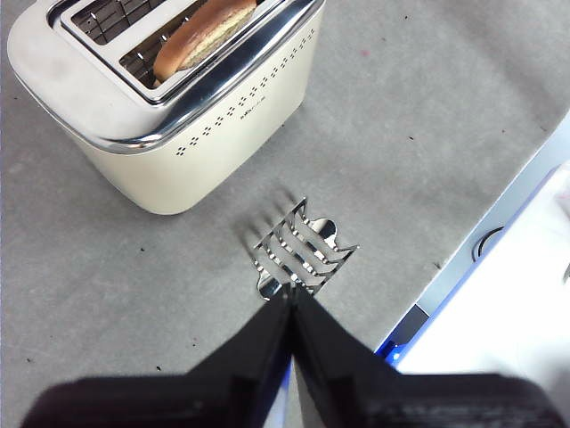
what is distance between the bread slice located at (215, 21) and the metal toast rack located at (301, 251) Somewhere around 0.250 m.
